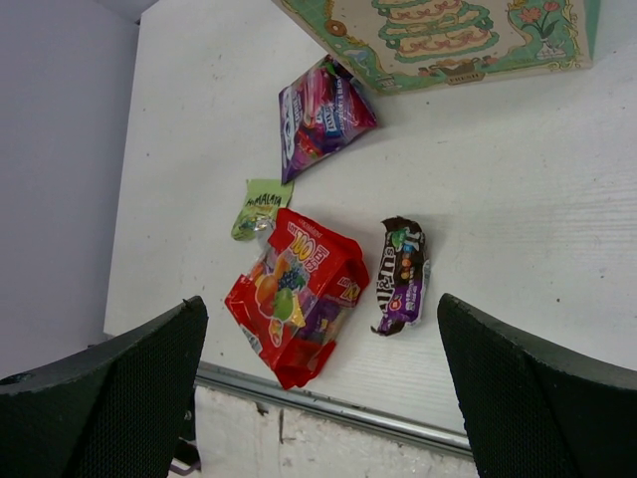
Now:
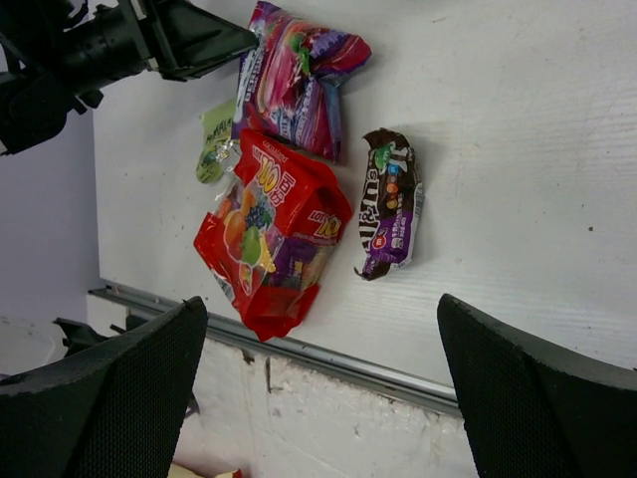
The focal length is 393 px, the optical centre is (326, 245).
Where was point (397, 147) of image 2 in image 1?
[411, 232]
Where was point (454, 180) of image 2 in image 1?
[454, 259]
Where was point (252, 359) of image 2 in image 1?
[265, 411]
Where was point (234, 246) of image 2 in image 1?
[266, 304]
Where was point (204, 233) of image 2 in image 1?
[235, 292]
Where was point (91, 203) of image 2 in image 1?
[104, 261]
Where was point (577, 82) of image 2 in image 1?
[543, 195]
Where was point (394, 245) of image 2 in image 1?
[408, 307]
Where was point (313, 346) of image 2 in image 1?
[325, 398]
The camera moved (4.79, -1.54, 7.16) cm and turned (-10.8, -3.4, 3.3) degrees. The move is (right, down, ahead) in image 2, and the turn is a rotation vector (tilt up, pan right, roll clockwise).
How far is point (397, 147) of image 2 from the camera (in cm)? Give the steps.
In image 1: (411, 232)
Lens distortion: small
Without the rotation = (411, 232) rotated by (10.8, 3.4, -3.3) degrees = (435, 150)
Parallax in x = 435 - 397 = 38 px
Pixels from centre = 435 - 326 = 109 px
Depth = (focal length * move right - pixels from centre * move ahead) / parallax = (393 * 4.79 - 109 * 7.16) / 38 = (1882.47 - 780.44) / 38 = 1102.03 / 38 = 29.0 cm
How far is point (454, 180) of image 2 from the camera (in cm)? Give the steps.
In image 1: (454, 259)
Lens distortion: small
Without the rotation = (454, 259) rotated by (10.8, 3.4, -3.3) degrees = (481, 176)
Parallax in x = 481 - 454 = 27 px
Pixels from centre = 481 - 326 = 155 px
Depth = (focal length * move right - pixels from centre * move ahead) / parallax = (393 * 4.79 - 155 * 7.16) / 27 = (1882.47 - 1109.8) / 27 = 772.67 / 27 = 28.6 cm
